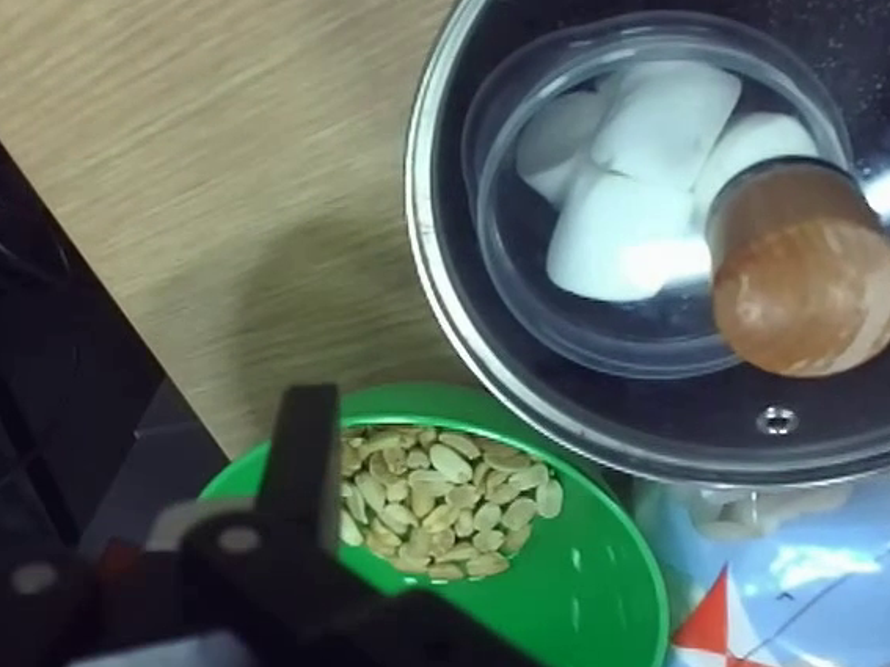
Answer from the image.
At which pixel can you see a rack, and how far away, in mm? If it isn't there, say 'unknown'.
unknown
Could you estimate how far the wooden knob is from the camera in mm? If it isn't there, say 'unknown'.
203 mm
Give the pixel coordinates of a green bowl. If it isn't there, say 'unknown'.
x=597, y=579
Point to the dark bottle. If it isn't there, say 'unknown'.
unknown
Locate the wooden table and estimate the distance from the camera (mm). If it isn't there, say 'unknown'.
x=196, y=2, 337 mm
